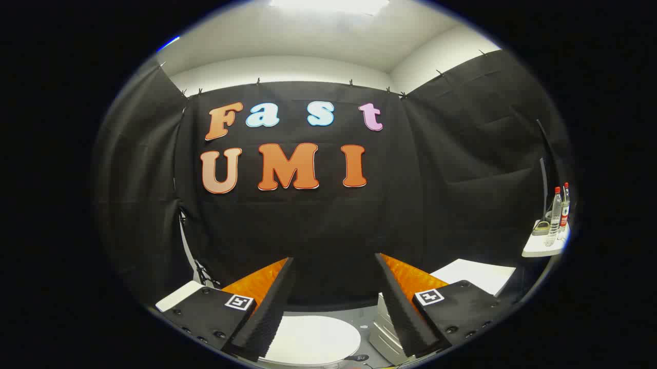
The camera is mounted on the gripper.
What's the distance to the point at (439, 168) from the camera position?
Options: 9.9 in | 4.7 in | 43.6 in | 20.7 in
43.6 in
Quick one: depth of the point at (248, 119)?
Options: 262.3 in | 41.1 in | 76.3 in | 141.5 in
41.1 in
How far from the camera would you say the point at (355, 210) is?
Options: 98.1 in | 45.9 in
45.9 in
When you look at this picture and think about how far things are from the camera, which would you say is nearer, the point at (246, 238) or the point at (345, 145)?
Options: the point at (246, 238) | the point at (345, 145)
the point at (246, 238)
Give the depth of the point at (447, 222) relative to the camera.
Options: 40.9 in | 85.8 in
40.9 in
depth from camera for the point at (323, 205)
Options: 44.1 in | 22.9 in | 85.2 in | 164.4 in
44.1 in
